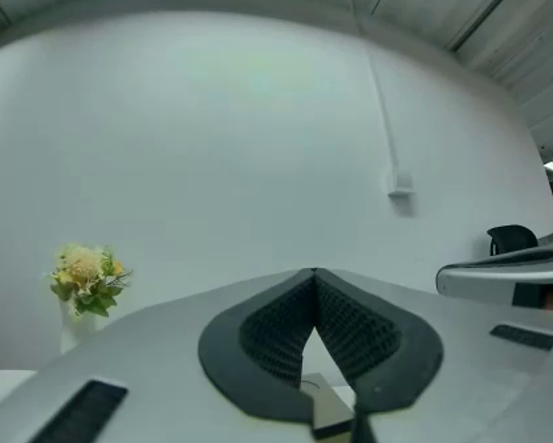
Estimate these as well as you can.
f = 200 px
Measured from the camera, the surface at column 234, row 223 is 554 mm away.
The distance of the surface at column 474, row 112 from the surface at column 234, row 223 is about 1477 mm.
The surface at column 358, row 1 lies at roughly 739 mm from the camera.
Between the surface at column 137, row 162 and the surface at column 268, row 64, the one that lies farther from the camera is the surface at column 268, row 64.
From the camera's viewpoint, the closer of the surface at column 429, row 252 and the surface at column 474, row 112 is the surface at column 429, row 252.
A string stretched from the surface at column 346, row 105 to the surface at column 137, row 162 would measure 755 mm.
In camera coordinates, the surface at column 346, row 105 has a depth of 639 mm.
